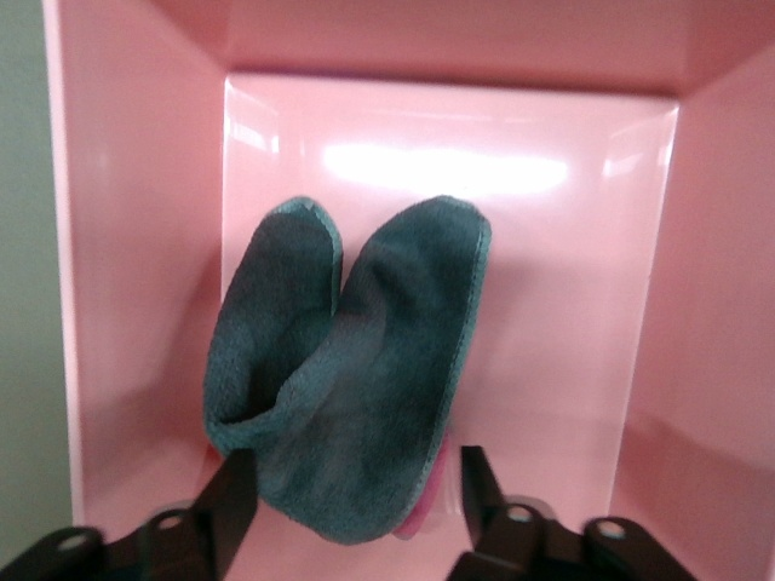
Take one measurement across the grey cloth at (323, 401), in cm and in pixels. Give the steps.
Physical size ~ 12.7 cm
Edges: (291, 517), (370, 238)
Size in pixels = sqrt((370 - 291)**2 + (517 - 238)**2) = 290 px
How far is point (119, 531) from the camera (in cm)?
18.8
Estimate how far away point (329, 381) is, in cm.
18.9
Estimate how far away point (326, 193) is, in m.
0.236
